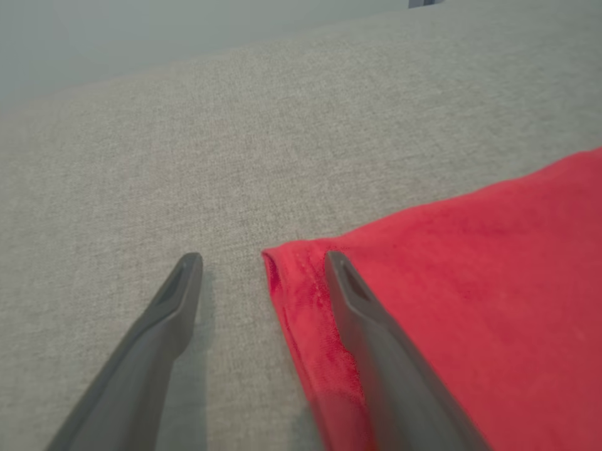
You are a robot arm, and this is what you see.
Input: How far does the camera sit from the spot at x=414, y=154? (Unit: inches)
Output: The depth is 5.2 inches.
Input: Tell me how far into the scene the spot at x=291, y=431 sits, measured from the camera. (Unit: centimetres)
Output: Looks like 8.0 centimetres.
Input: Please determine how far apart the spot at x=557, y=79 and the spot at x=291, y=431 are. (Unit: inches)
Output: approx 7.6 inches
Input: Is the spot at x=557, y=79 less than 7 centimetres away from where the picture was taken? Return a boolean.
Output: false
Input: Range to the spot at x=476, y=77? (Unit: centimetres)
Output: About 16.2 centimetres from the camera.
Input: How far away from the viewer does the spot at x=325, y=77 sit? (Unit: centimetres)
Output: Maybe 17.8 centimetres.
